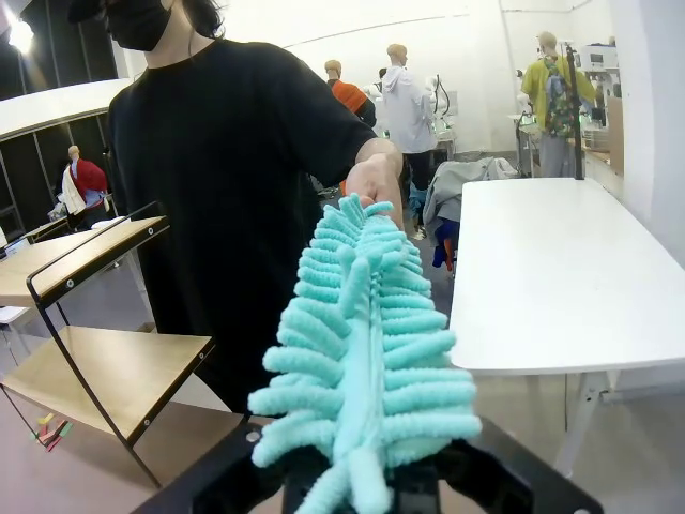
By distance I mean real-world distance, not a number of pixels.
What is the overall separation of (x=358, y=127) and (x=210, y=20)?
0.33 metres

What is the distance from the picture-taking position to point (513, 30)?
4590 mm

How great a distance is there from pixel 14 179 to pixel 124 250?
7.27 metres

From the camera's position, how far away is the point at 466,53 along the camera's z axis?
189.67 inches

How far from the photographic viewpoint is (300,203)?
0.62 metres

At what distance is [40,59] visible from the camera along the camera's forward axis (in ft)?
14.53

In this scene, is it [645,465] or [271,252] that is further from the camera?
[645,465]

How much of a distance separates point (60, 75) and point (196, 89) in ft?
23.42

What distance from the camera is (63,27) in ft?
15.05

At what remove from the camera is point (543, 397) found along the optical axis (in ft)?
4.76

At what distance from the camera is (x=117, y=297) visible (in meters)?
3.10

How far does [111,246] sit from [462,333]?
22.50 inches

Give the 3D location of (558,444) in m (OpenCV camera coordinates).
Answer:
(0.830, 0.687, 1.214)

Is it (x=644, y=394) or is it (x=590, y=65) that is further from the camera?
(x=590, y=65)

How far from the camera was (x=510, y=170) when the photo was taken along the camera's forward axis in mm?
2048

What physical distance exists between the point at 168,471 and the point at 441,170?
2.09m

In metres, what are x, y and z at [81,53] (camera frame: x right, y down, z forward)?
(-4.730, -3.871, 5.070)

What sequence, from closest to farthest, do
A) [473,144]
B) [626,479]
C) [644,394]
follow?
[626,479]
[644,394]
[473,144]

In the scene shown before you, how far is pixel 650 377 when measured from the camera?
122.3 centimetres

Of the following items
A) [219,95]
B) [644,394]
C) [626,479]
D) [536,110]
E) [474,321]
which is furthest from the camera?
[536,110]

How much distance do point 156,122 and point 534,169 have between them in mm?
3700

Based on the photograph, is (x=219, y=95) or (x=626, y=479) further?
(x=626, y=479)

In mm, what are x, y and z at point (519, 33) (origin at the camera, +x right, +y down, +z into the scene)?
(2639, -3469, 4596)
